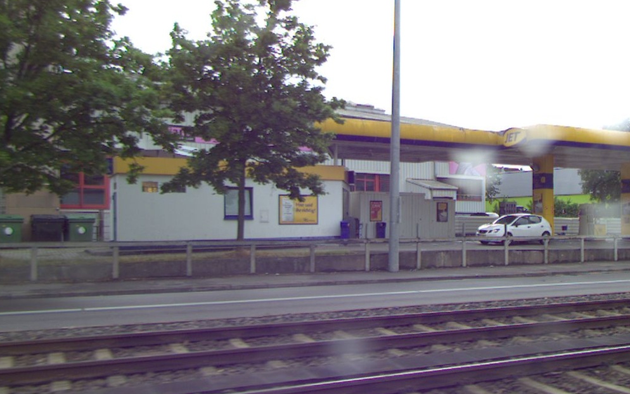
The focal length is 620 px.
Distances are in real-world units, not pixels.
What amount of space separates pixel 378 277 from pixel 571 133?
14.9m

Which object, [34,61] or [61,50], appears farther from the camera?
[34,61]

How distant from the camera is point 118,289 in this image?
1485 cm

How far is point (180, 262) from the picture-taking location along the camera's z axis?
18.4 meters

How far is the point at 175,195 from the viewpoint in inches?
971

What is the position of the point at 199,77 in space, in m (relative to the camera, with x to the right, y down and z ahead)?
(-3.46, -3.49, 19.43)

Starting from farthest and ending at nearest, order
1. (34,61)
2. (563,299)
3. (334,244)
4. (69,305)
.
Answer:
(334,244) > (34,61) > (69,305) > (563,299)

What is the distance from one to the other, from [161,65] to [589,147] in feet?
75.5

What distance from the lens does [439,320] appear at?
9533 mm

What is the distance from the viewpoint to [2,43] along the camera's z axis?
1589 cm

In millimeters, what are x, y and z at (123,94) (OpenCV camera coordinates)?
(-4997, -2566, 16869)

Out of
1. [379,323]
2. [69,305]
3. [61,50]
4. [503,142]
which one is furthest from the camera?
[503,142]

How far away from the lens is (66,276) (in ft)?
55.9

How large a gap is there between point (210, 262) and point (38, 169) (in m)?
5.36

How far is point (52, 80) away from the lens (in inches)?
629

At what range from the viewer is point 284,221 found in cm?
2649

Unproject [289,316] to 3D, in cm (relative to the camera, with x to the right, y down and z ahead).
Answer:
(-34, 159, 866)

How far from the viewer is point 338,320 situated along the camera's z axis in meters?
9.02

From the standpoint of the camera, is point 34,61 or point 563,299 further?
point 34,61

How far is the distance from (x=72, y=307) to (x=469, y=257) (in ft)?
49.6

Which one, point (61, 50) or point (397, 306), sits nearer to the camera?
point (397, 306)

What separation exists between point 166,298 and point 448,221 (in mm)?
24523

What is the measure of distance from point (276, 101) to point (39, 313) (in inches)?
357
